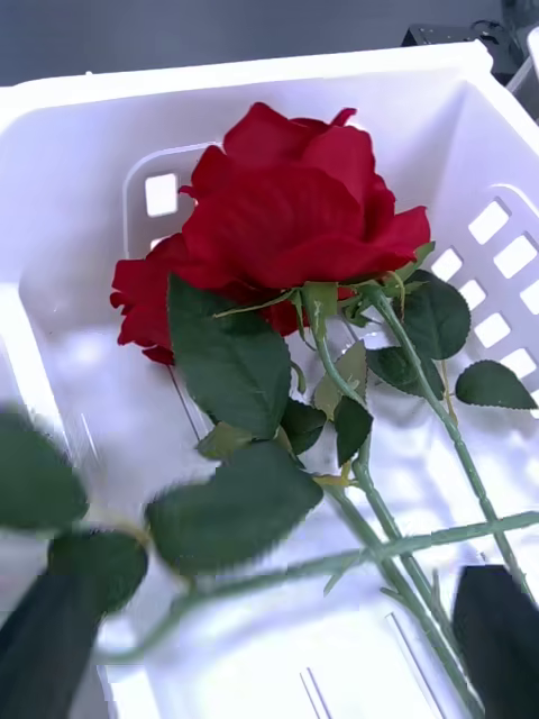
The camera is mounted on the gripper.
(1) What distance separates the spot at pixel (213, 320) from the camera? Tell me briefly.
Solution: Looks like 16.9 cm.
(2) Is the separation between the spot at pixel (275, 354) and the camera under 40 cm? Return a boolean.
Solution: True
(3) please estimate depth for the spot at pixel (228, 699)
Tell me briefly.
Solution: It's 18.1 cm away.
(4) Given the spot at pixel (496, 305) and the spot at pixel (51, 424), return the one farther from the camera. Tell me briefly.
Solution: The spot at pixel (496, 305) is the farther one.
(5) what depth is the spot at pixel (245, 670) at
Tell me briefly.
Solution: The depth is 18.7 cm.
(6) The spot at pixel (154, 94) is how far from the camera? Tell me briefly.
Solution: About 18.6 cm from the camera.
